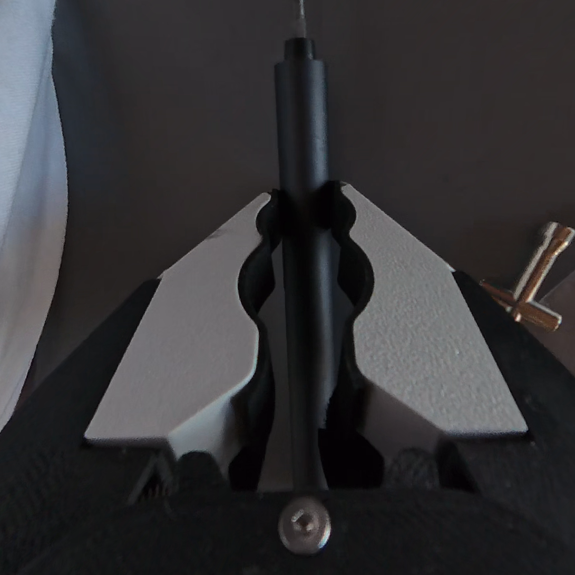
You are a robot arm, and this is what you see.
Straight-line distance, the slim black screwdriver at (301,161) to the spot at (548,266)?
Roughly 8.6 centimetres in a straight line.
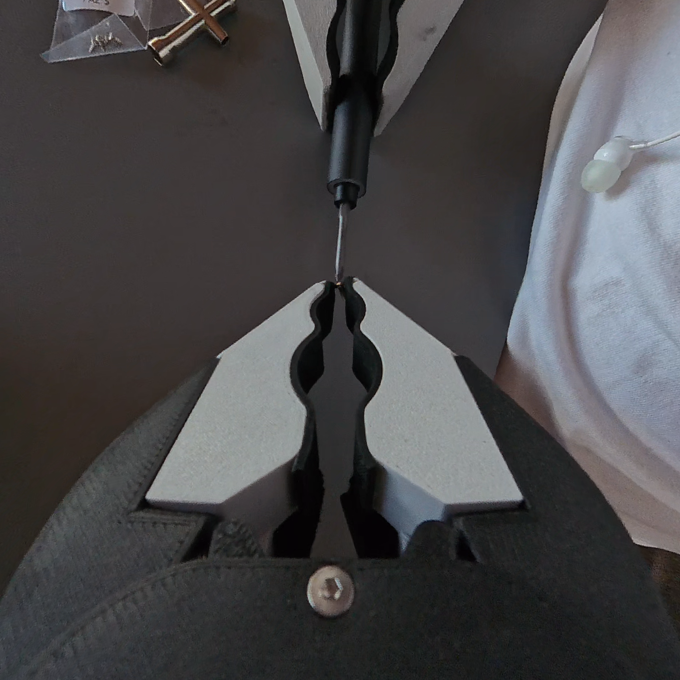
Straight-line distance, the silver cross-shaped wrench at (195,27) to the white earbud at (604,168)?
Roughly 18.3 centimetres in a straight line.
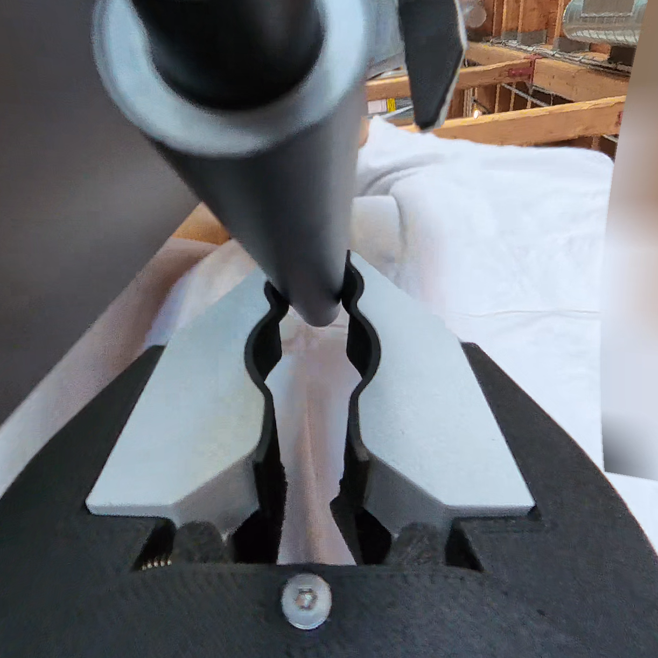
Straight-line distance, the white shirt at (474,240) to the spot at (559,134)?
Roughly 298.0 centimetres in a straight line.
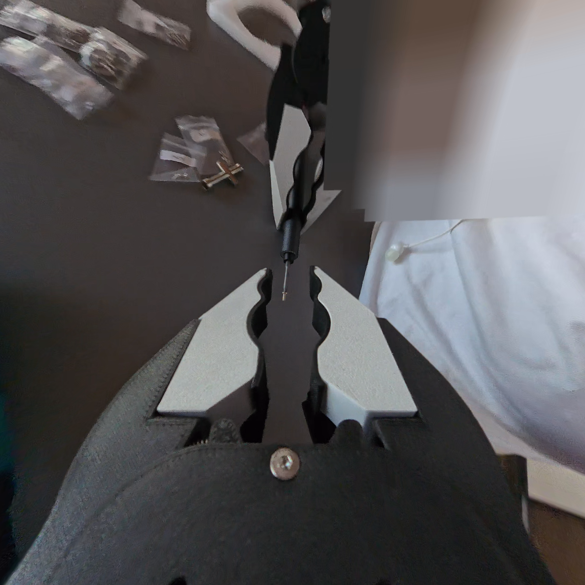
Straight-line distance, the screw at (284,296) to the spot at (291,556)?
Roughly 18.8 centimetres in a straight line.
